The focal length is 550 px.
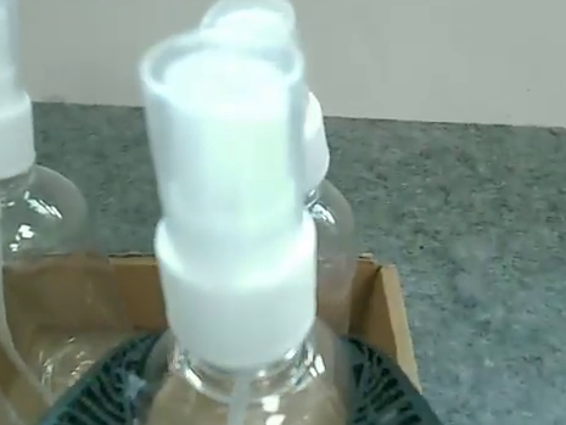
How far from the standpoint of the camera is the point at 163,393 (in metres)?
0.096

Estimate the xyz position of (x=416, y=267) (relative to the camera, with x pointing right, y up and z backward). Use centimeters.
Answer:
(6.1, -2.5, -25.0)

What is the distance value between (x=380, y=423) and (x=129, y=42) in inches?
11.32

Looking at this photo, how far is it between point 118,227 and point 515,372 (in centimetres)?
18.9

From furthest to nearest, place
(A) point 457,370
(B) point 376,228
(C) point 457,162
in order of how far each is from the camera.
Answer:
(C) point 457,162 > (B) point 376,228 > (A) point 457,370

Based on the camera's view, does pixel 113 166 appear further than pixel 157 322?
Yes

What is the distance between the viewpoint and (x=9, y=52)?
0.414ft

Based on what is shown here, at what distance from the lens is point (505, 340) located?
222mm

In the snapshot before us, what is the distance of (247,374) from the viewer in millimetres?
92

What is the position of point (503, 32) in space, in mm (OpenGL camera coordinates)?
(117, 95, -300)

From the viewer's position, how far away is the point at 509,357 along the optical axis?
21.6cm

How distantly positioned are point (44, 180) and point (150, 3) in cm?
18.7

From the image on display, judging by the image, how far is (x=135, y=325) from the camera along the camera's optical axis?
22.6 centimetres

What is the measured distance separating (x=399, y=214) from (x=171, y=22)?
0.545ft

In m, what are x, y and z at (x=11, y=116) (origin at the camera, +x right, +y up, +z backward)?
(-0.064, 0.023, -0.129)

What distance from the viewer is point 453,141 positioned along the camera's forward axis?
12.45 inches

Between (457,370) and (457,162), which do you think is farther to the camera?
(457,162)

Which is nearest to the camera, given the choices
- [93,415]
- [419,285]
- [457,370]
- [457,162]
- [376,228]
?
[93,415]

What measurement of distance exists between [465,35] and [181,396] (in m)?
0.270

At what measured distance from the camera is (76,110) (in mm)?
345

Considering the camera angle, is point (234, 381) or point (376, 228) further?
point (376, 228)

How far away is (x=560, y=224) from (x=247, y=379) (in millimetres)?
226

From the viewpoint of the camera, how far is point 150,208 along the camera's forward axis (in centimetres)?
28.0
